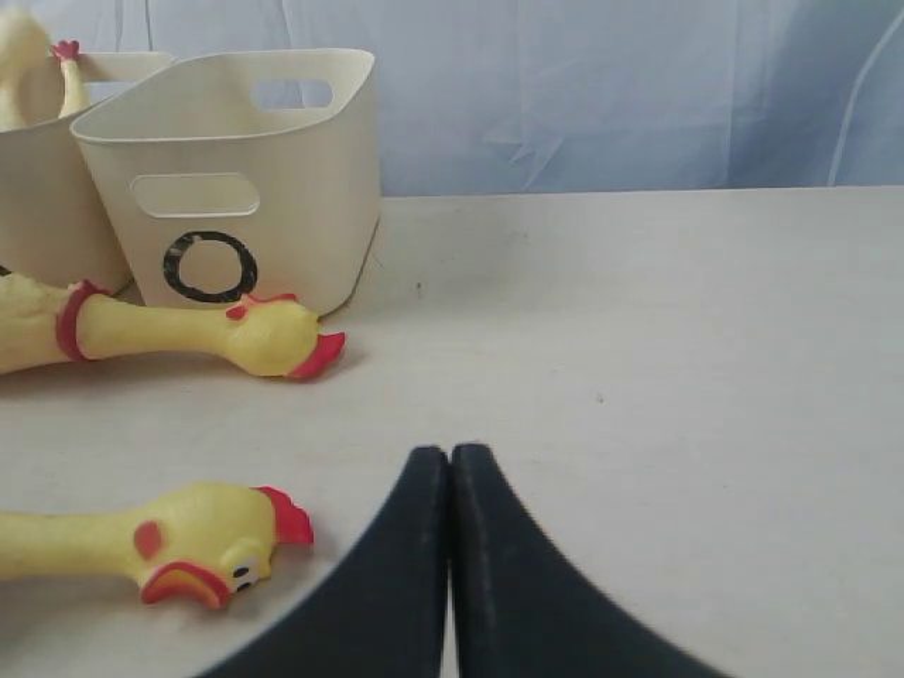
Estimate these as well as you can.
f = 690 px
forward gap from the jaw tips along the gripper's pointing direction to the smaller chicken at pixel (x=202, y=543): 15.0 centimetres
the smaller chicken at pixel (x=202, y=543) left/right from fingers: Left 10.5 centimetres
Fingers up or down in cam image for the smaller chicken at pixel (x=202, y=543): Down
